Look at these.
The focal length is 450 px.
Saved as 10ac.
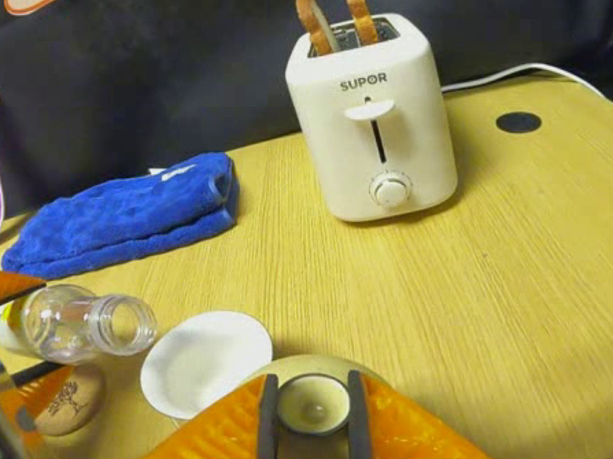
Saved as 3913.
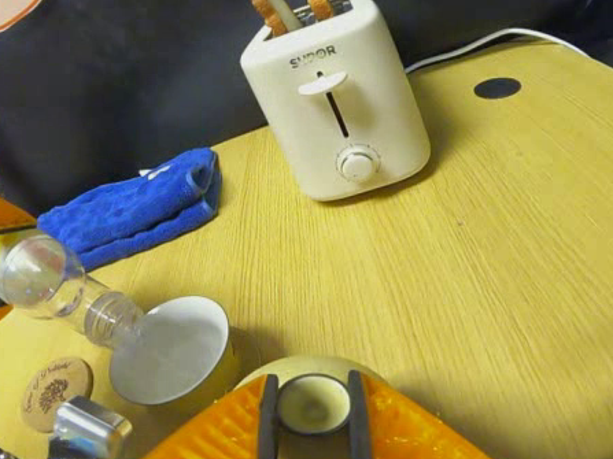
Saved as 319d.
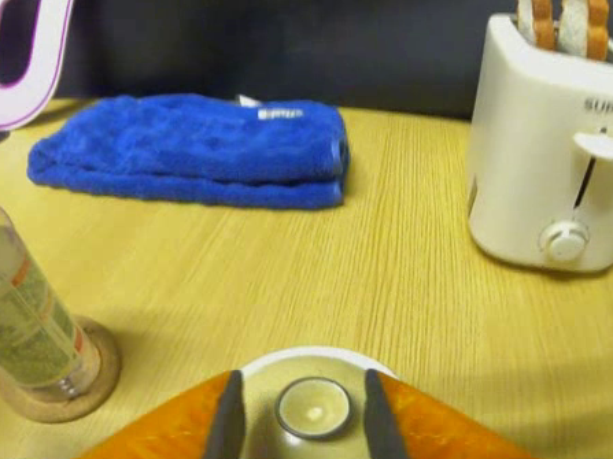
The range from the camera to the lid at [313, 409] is 14.5 centimeters.
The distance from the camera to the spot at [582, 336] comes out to 24.7 centimeters.
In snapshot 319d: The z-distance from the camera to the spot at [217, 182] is 39.1 centimeters.
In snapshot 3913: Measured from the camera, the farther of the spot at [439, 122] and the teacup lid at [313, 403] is the spot at [439, 122].
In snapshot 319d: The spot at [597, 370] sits 22.3 centimeters from the camera.
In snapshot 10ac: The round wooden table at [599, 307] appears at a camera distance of 24.7 centimeters.
